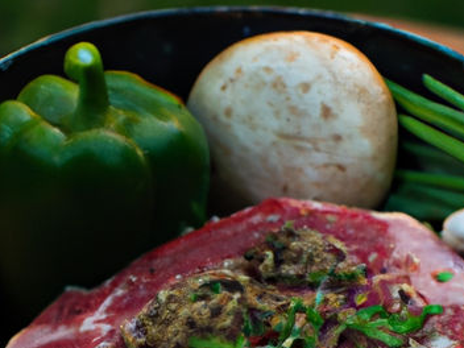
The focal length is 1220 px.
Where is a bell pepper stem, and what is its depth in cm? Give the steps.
Position in the image: (87, 86)
Edges: (82, 42), (92, 127)
Size in the image = √((92 − 82)² + (127 − 42)²) = 86 px
Actual size ≈ 3.0 cm
Distance = focal length × actual size / size in the image = 1220 × 3.0 / 86 = 42.6 cm
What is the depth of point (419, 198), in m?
0.518
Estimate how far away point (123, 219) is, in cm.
46.4
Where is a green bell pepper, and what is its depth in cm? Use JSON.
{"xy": [87, 178], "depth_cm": 44.7}
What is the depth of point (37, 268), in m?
0.470
